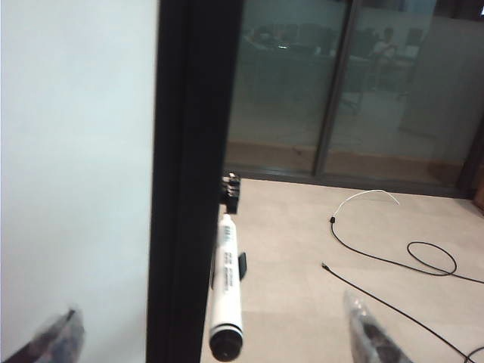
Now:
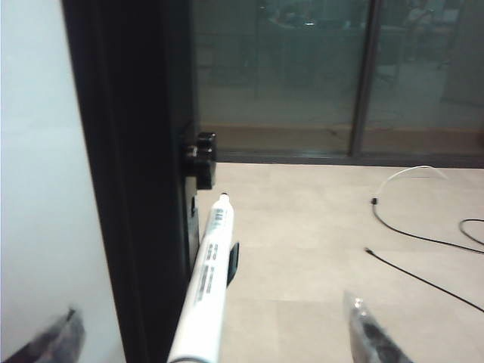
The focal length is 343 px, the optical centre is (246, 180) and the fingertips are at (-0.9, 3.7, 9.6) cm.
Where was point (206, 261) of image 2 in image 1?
[224, 264]
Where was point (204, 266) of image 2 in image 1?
[224, 268]
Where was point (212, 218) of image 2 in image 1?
[222, 233]
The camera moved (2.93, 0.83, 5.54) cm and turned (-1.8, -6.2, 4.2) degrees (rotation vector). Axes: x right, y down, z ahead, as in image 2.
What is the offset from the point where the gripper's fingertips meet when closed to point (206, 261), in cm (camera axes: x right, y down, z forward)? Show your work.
In image 1: (224, 264)
Lens distortion: small
Corrected for the turn = (224, 264) rotated by (1.8, 6.2, -4.2) degrees = (267, 253)
Shift in x = 267 - 206 = 61 px
Pixels from centre = 267 - 246 = 21 px
Depth = (focal length * move right - pixels from centre * move ahead) / shift = (343 * 2.93 - 21 * 5.54) / 61 = (1004.99 - 116.34) / 61 = 888.65 / 61 = 14.6 cm
Right of the camera = (x - centre x) * depth / focal length = (206 - 246) * 14.6 / 343 = -1.7 cm
Down from the camera = (y - centre y) * depth / focal length = (261 - 180) * 14.6 / 343 = 3.4 cm
From the fingertips = (right, down, depth) - fingertips = (-1.7, 3.4, 14.6) - (-0.9, 3.7, 9.6) = (-0.8, -0.3, 5.0) cm
Would closing now pinch that exact spot? no
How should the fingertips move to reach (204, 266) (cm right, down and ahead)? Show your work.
In image 1: (224, 268)
Lens distortion: small
Corrected for the turn = (224, 268) rotated by (1.8, 6.2, -4.2) degrees = (267, 257)
Shift in x = 267 - 204 = 63 px
Pixels from centre = 267 - 246 = 21 px
Depth = (focal length * move right - pixels from centre * move ahead) / shift = (343 * 2.93 - 21 * 5.54) / 63 = (1004.99 - 116.34) / 63 = 888.65 / 63 = 14.1 cm
Right of the camera = (x - centre x) * depth / focal length = (204 - 246) * 14.1 / 343 = -1.7 cm
Down from the camera = (y - centre y) * depth / focal length = (266 - 180) * 14.1 / 343 = 3.5 cm
From the fingertips = (right, down, depth) - fingertips = (-1.7, 3.5, 14.1) - (-0.9, 3.7, 9.6) = (-0.8, -0.2, 4.5) cm
Would closing now pinch that exact spot? no
